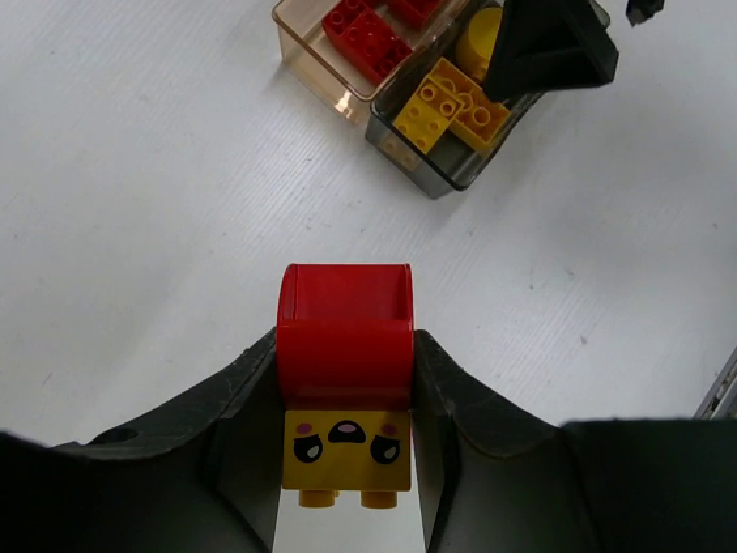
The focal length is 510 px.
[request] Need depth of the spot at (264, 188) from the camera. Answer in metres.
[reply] 0.368 metres
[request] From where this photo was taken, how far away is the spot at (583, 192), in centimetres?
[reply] 40.2 centimetres
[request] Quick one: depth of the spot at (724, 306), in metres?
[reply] 0.418 metres
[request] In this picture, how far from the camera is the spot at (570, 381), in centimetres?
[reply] 39.7 centimetres
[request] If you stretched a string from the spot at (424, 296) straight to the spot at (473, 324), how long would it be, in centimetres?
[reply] 4.4 centimetres
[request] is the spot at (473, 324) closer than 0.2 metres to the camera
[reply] no
